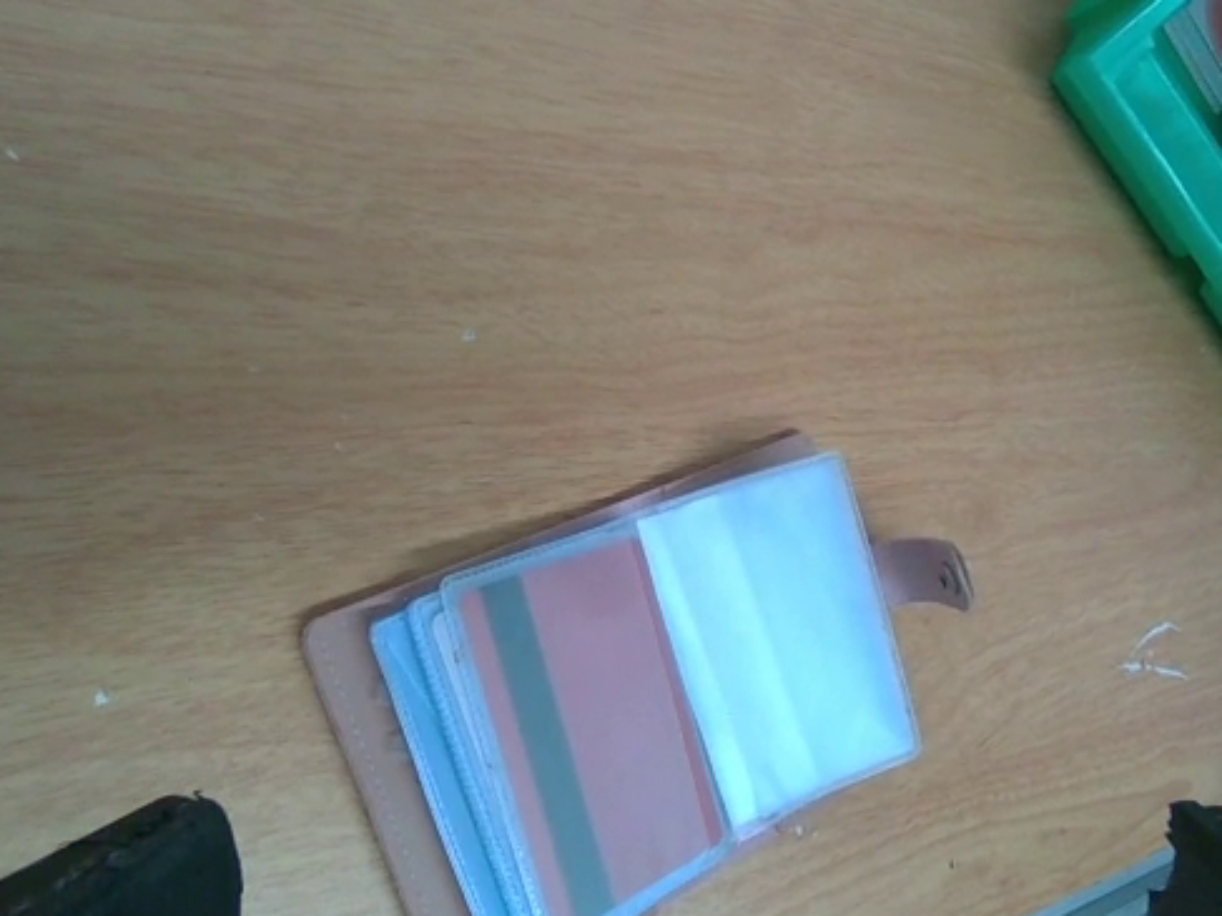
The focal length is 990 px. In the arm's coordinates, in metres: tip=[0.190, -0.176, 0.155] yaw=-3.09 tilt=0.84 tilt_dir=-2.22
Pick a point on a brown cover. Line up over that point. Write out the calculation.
Brown cover: pixel (922, 568)
Spot straight below the gripper: (307, 742)
Gap right in the image: about 0.168 m
Gap up in the image: about 0.046 m
Image right, in the arm's axes = (cos(yaw), sin(yaw)) = (cos(-3.09), sin(-3.09)) = (-0.999, -0.052)
Image up, in the arm's axes = (-sin(yaw), cos(yaw)) = (0.052, -0.999)
Move = gap right * image right + gap up * image up = 0.168 * (-0.999, -0.052) + 0.046 * (0.052, -0.999) = (-0.165, -0.055) m
Target = tip + move = (0.190, -0.176) + (-0.165, -0.055) = (0.025, -0.231) m
Length of the move = sqrt((-0.165)^2 + (-0.055)^2) = 0.174 m
Lined up before the move (within 0.02 m)? 0.174 >= 0.02, so no
